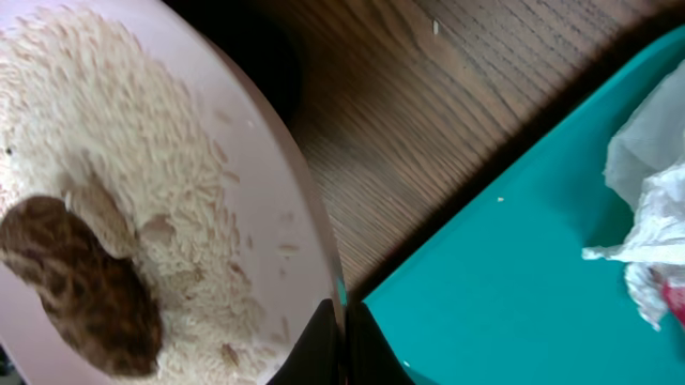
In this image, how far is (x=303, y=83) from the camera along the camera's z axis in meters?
0.183

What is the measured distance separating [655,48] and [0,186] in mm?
257

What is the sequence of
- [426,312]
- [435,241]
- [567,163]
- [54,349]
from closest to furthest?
[54,349] → [567,163] → [435,241] → [426,312]

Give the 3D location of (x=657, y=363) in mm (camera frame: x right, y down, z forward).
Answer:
(212, 114, 233)

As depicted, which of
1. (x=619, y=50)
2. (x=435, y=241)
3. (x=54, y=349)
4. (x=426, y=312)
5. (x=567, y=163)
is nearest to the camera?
(x=54, y=349)

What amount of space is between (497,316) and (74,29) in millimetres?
261

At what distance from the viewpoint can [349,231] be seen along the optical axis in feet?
0.739

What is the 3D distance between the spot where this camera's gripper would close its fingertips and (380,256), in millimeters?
138

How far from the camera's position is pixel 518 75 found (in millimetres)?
164

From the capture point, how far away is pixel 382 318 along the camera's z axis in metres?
0.254

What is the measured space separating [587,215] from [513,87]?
0.086m

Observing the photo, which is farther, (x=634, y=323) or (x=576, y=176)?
(x=634, y=323)

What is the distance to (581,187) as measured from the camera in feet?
0.599

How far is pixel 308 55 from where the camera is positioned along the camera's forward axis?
0.575ft

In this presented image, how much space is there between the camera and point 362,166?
201 millimetres

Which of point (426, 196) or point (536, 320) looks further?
point (536, 320)

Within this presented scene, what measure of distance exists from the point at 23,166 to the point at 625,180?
0.825ft

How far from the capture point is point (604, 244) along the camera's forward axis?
0.196 metres

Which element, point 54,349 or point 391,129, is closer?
point 54,349

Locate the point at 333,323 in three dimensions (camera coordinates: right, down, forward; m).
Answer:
(-0.002, 0.029, 0.078)

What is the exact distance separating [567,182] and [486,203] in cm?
4.2

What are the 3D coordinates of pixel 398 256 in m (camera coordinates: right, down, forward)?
(0.036, 0.041, 0.228)

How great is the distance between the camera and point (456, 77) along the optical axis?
0.554 feet

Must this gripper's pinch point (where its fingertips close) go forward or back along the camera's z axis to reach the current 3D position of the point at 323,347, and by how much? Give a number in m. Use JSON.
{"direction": "back", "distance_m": 0.028}

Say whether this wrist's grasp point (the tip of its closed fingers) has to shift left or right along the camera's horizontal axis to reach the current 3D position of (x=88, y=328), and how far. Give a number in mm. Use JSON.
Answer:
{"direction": "left", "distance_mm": 82}

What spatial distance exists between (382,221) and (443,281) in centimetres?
5.9

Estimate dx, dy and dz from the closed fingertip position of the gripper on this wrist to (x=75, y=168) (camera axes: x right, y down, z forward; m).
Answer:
(-0.085, -0.042, 0.014)
